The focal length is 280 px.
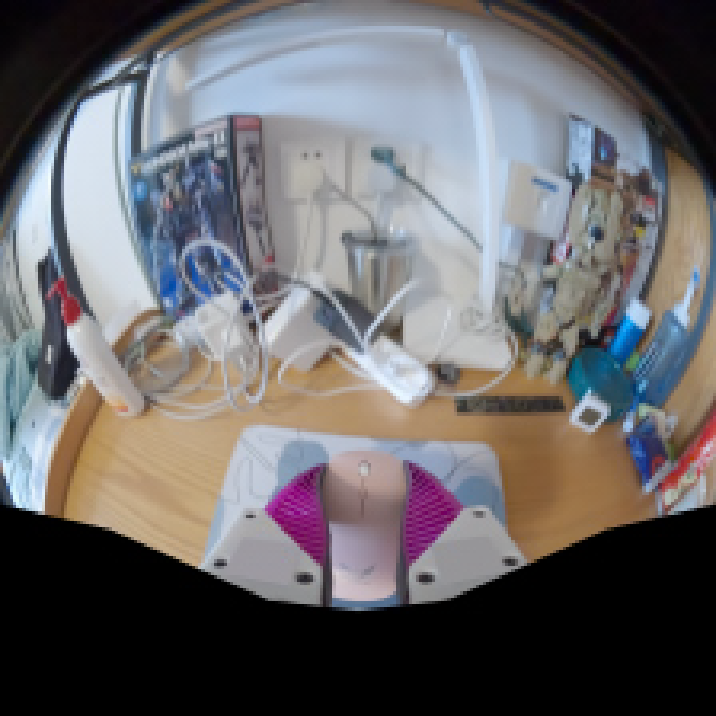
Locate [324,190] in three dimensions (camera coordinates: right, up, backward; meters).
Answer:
(-0.045, 0.219, -0.319)

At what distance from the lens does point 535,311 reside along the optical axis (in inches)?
14.08

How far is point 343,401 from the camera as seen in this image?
0.301 metres

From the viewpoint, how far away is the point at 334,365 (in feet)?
1.115

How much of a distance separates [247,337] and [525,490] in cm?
35.0

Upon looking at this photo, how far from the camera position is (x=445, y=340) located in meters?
0.338

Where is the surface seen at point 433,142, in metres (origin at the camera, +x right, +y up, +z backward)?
(0.093, 0.269, -0.262)

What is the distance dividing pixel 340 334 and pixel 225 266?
20.0 centimetres

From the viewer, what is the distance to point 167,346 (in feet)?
1.212

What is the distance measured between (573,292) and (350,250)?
10.42 inches

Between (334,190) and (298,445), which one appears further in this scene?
(334,190)

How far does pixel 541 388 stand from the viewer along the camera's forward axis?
0.307m

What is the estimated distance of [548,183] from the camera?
22.5 cm

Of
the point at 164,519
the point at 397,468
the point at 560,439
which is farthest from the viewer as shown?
the point at 560,439

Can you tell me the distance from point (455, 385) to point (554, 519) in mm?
197

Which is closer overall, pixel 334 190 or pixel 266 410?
pixel 266 410

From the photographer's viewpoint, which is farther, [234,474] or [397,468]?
[234,474]

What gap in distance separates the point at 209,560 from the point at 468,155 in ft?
1.401

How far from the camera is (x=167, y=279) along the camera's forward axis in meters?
0.348

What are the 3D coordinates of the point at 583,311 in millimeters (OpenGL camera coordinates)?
(322, 65, -297)

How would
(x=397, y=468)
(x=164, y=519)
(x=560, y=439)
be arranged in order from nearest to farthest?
(x=397, y=468), (x=164, y=519), (x=560, y=439)

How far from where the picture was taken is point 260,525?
86mm

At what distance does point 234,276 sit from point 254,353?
0.394ft
